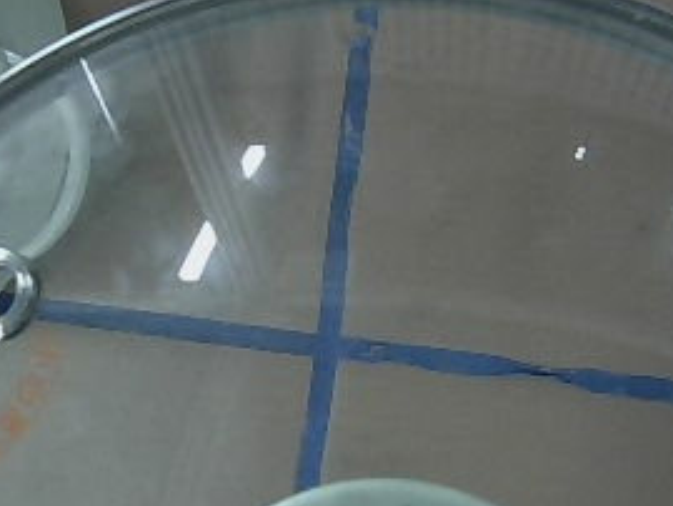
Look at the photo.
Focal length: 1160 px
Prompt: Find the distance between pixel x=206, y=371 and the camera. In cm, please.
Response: 45.0 cm or so.

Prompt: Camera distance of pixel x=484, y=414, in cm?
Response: I'd say 48.4 cm.

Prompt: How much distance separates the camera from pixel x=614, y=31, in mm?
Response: 213 mm or so.

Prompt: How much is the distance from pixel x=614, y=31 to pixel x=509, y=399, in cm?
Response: That's roughly 29.0 cm.

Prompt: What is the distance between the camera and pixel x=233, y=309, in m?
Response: Around 0.439 m.

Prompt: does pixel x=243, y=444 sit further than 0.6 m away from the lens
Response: Nope

